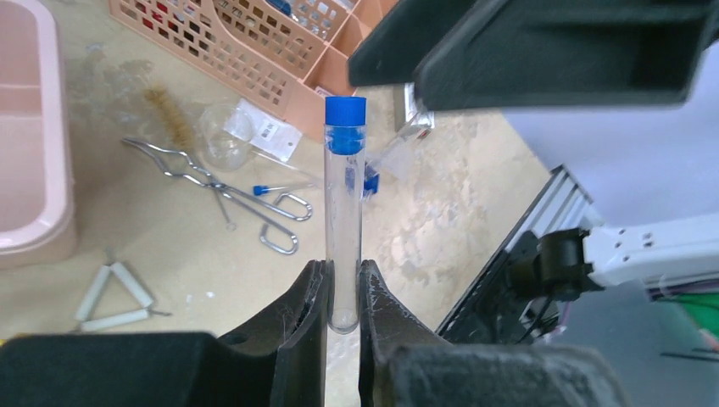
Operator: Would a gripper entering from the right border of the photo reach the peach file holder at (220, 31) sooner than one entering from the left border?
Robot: No.
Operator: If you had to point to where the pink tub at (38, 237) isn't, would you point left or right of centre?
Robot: Right.
